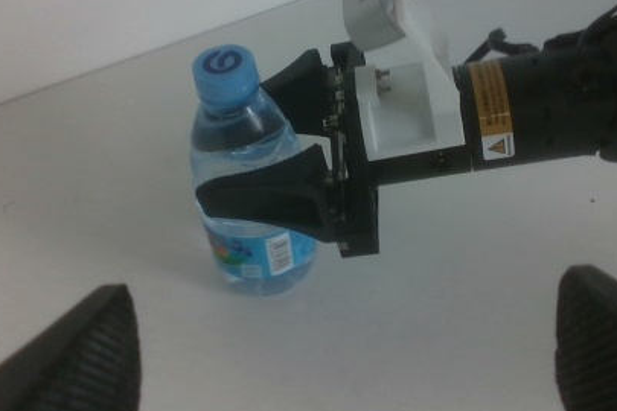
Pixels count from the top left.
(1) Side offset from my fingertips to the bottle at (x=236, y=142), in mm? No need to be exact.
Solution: 51 mm to the left
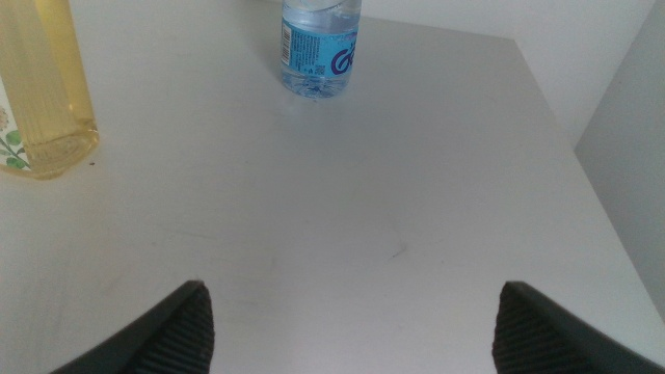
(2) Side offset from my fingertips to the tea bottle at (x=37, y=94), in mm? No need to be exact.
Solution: 182 mm to the left
